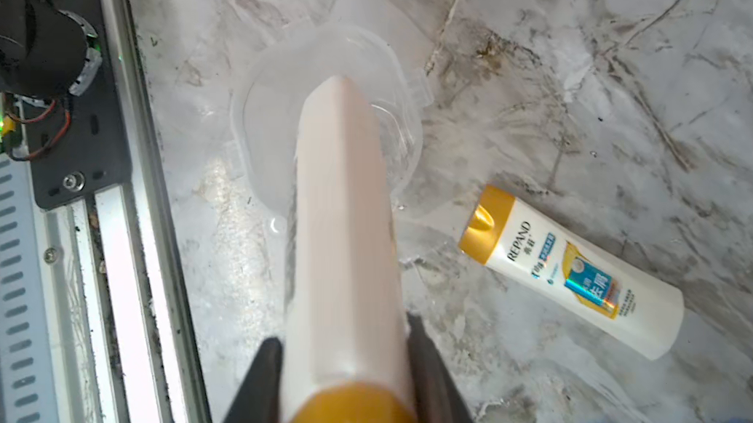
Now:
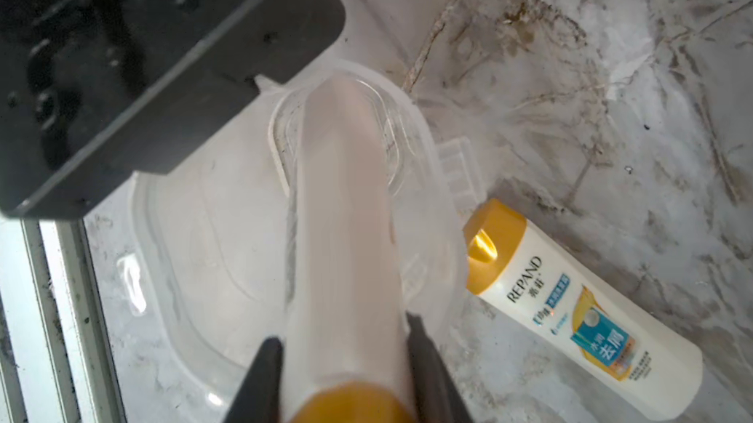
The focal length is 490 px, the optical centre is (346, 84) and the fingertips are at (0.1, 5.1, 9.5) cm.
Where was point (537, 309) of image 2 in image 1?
[533, 263]
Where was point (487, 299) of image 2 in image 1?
[494, 267]
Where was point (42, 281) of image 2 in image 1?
[145, 301]
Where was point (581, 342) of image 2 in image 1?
[574, 288]
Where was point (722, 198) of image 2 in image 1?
[674, 168]
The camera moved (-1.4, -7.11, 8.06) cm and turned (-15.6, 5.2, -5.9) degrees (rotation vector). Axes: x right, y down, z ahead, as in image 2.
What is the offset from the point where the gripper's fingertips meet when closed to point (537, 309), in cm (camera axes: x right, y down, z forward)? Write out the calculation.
Match in image 1: (533, 263)
Lens distortion: small
With the camera's turn undone = (533, 263) rotated by (15.6, -5.2, 5.9) degrees = (463, 134)
Parallax in y = 134 - 309 = -175 px
Pixels from centre = 134 - 84 = 50 px
Depth = (focal length · move down - pixels from centre · move ahead) / parallax = (490 · (-7.11) - 50 · 8.06) / (-175) = (-3483.9 - 403) / (-175) = -3886.9 / (-175) = 22.2 cm
Right of the camera ≈ 8.7 cm
Down from the camera ≈ 9.5 cm
Offset = (right, down, depth) - fingertips = (8.7, 9.5, 22.2) - (0.1, 5.1, 9.5) = (8.6, 4.4, 12.7) cm
Would closing now pinch that exact spot? no
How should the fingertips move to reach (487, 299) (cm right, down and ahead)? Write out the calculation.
Match in image 1: (494, 267)
Lens distortion: small
With the camera's turn undone = (494, 267) rotated by (15.6, -5.2, 5.9) degrees = (428, 134)
Parallax in y = 134 - 299 = -165 px
Pixels from centre = 134 - 84 = 50 px
Depth = (focal length · move down - pixels from centre · move ahead) / parallax = (490 · (-7.11) - 50 · 8.06) / (-165) = (-3483.9 - 403) / (-165) = -3886.9 / (-165) = 23.6 cm
Right of the camera ≈ 6.7 cm
Down from the camera ≈ 9.7 cm
Offset = (right, down, depth) - fingertips = (6.7, 9.7, 23.6) - (0.1, 5.1, 9.5) = (6.6, 4.6, 14.1) cm
Would closing now pinch that exact spot? no
